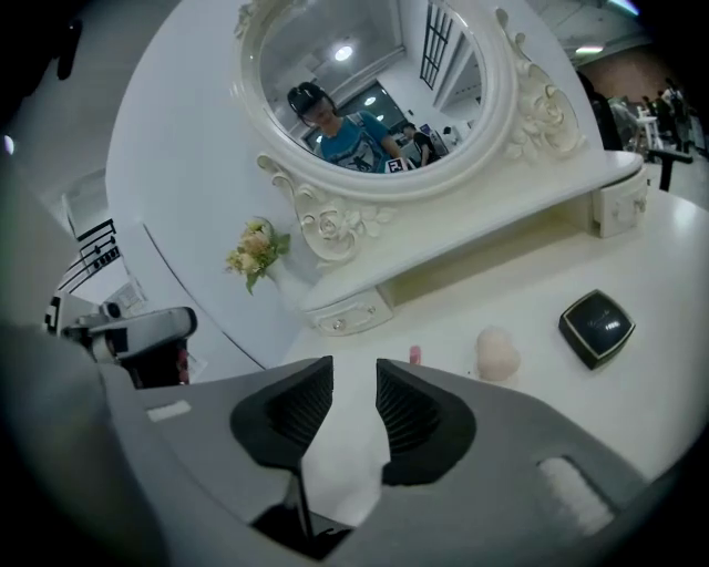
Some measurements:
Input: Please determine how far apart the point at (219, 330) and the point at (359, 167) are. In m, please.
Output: 1.396
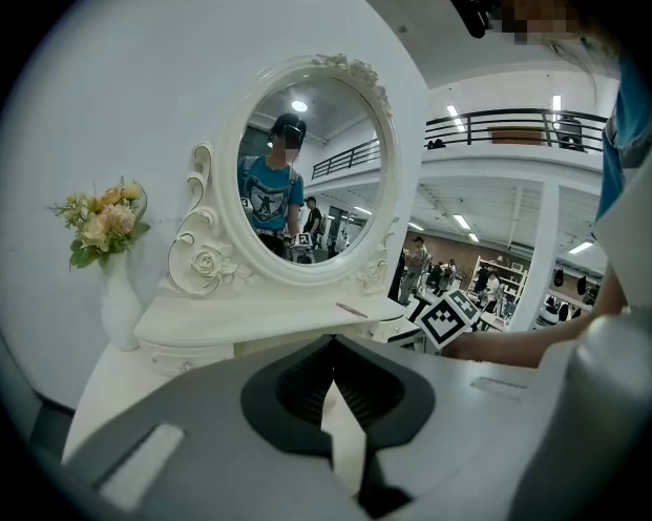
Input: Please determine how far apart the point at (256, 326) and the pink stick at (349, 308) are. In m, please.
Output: 0.263
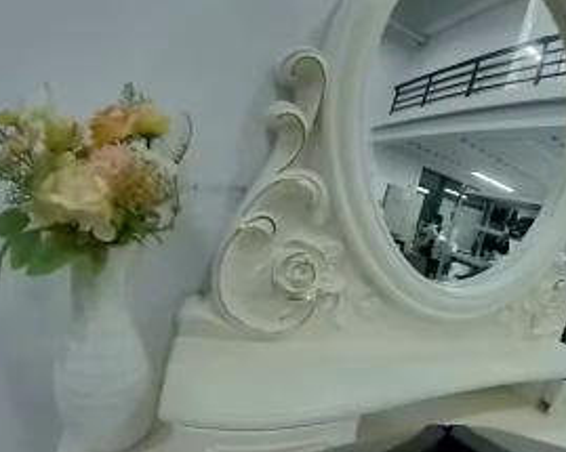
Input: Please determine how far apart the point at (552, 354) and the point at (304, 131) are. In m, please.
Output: 0.582
